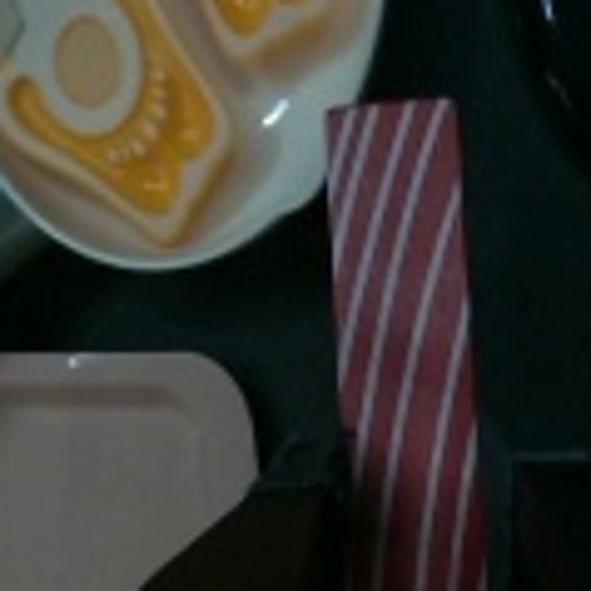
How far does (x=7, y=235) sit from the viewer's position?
19.9cm

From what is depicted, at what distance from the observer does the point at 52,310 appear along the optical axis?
8.90 inches

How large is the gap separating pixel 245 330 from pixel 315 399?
23 millimetres

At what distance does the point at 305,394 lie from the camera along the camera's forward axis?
0.20m

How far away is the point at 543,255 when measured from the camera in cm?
19.2

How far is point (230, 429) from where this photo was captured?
0.665ft

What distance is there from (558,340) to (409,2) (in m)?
0.07

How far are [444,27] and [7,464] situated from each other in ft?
0.49

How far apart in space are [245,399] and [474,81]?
0.279 feet

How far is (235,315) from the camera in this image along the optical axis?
211 millimetres

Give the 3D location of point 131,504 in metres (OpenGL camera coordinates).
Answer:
(-0.044, -0.043, -0.216)

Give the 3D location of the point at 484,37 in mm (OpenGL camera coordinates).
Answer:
(48, 49, -196)

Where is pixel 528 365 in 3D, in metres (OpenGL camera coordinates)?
(0.059, -0.013, -0.192)

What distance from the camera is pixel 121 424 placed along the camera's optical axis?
21.7 cm

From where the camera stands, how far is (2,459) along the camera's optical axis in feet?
0.74

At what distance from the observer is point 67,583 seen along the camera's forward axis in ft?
0.72

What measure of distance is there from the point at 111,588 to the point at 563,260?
0.14m
